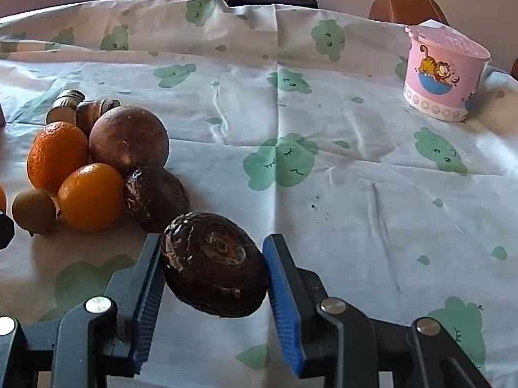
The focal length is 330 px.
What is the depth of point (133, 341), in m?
0.069
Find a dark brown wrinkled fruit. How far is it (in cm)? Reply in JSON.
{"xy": [215, 269], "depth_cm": 9.7}
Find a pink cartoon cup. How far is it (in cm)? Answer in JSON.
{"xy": [446, 64], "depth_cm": 25.5}
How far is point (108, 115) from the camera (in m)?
0.188
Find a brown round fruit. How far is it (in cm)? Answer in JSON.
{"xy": [127, 139], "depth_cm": 17.8}
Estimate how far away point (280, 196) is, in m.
0.192
